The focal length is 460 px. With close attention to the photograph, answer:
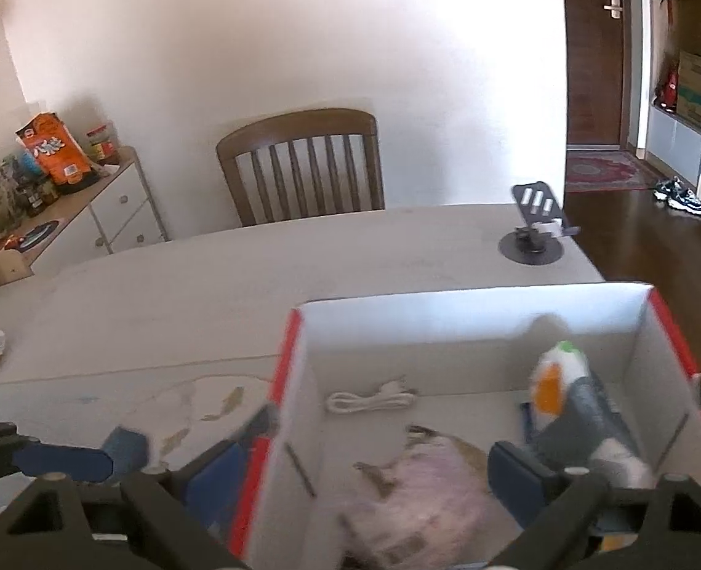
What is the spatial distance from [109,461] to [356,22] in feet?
3.910

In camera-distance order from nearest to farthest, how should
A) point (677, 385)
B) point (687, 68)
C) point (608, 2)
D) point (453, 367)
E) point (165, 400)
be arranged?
1. point (677, 385)
2. point (453, 367)
3. point (165, 400)
4. point (687, 68)
5. point (608, 2)

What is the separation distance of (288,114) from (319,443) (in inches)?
41.45

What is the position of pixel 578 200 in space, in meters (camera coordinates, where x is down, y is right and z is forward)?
(-0.478, 1.203, 2.211)

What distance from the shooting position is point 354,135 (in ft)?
4.038

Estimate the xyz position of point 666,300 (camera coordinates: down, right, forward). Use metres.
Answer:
(0.025, 1.247, 1.507)

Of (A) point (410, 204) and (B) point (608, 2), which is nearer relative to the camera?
(A) point (410, 204)

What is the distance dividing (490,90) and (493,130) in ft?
0.413

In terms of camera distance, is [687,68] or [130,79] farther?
[687,68]

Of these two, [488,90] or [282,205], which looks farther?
[282,205]

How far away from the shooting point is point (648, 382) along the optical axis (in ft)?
0.974

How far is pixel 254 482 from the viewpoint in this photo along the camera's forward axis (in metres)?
0.231

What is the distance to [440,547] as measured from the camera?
0.739ft

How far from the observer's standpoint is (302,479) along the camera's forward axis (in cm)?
30.2

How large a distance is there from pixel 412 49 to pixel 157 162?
831 mm

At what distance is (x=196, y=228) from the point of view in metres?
1.468

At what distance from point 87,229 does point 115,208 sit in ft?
0.507

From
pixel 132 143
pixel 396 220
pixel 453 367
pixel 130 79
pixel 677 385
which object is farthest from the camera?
pixel 132 143

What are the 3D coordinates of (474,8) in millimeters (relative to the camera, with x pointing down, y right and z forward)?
(-756, 319, 1043)

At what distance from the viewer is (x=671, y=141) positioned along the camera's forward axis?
222.1 centimetres

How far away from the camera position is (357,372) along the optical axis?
0.379m

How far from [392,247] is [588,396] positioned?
38.3 cm

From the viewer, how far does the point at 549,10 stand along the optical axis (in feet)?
3.320
